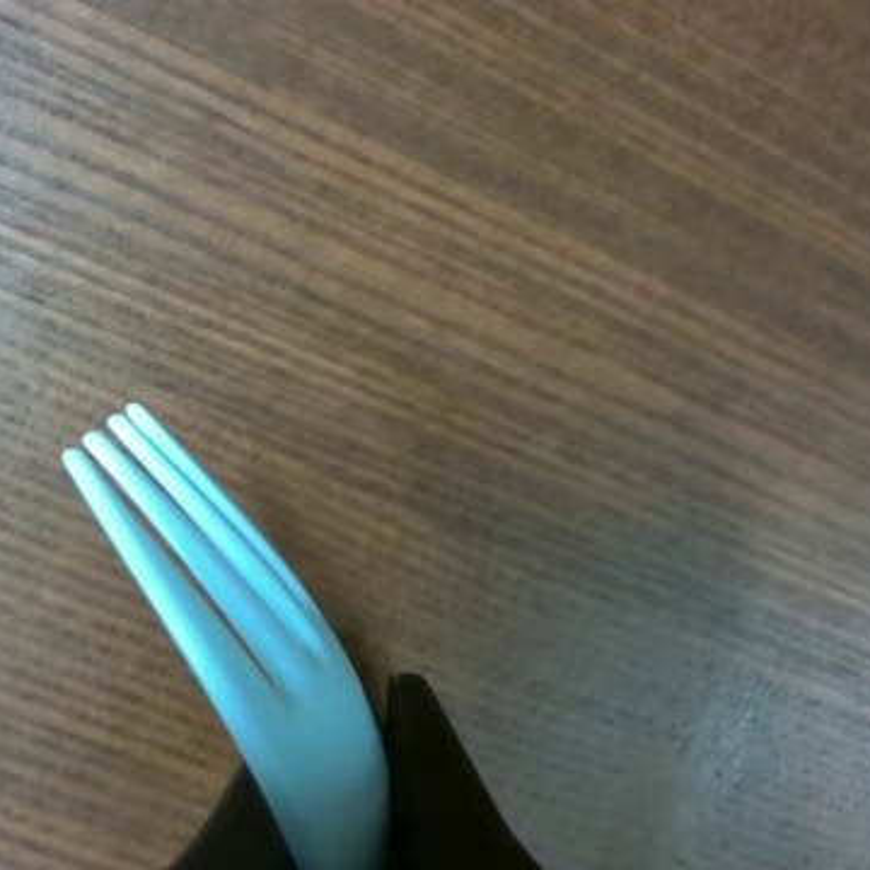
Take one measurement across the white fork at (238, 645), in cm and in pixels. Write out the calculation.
Physical span: about 1.7 cm
Edges: (193, 672), (312, 602)
Span in the image = sqrt((312 - 193)^2 + (672 - 602)^2) = 138 px
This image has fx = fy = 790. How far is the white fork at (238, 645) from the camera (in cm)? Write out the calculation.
Distance = focal length * physical span / span in the image = 790 * 1.7 / 138 = 9.7 cm
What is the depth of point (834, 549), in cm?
11.7
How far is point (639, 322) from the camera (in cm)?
10.9
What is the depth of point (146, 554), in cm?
9.1
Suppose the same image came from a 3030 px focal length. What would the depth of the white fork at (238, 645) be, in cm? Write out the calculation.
Distance = focal length * physical span / span in the image = 3030 * 1.7 / 138 = 37.3 cm
